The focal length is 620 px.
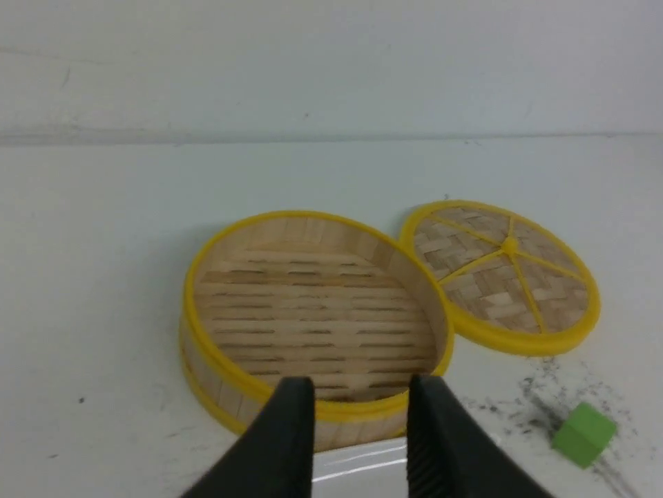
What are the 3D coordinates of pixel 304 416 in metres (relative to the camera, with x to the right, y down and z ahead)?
(-0.004, 0.027, 0.099)

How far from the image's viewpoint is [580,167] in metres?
0.905

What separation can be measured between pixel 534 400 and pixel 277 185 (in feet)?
1.172

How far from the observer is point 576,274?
681 millimetres

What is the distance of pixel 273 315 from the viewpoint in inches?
21.10

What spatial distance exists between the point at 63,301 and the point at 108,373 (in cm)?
8.5

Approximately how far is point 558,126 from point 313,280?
565 mm

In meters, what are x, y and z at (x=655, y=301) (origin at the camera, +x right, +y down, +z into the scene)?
(0.370, 0.061, 0.711)

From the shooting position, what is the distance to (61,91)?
2.143 ft

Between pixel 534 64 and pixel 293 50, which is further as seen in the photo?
pixel 534 64

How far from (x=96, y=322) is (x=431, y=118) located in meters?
0.522

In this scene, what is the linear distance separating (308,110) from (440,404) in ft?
2.299

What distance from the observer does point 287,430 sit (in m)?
0.093

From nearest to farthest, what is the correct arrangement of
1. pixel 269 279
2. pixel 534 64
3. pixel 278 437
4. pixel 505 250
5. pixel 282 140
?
pixel 278 437
pixel 269 279
pixel 505 250
pixel 282 140
pixel 534 64

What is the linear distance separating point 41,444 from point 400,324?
300 millimetres

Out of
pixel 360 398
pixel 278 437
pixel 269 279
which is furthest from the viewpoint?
pixel 269 279

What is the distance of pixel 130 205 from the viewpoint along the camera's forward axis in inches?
25.12

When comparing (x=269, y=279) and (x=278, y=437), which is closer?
(x=278, y=437)

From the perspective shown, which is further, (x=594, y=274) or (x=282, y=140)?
(x=282, y=140)

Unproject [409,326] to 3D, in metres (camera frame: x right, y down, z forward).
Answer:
(0.071, 0.070, 0.562)

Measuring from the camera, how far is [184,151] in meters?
0.724

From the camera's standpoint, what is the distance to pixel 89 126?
690 millimetres

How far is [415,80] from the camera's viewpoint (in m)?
0.795
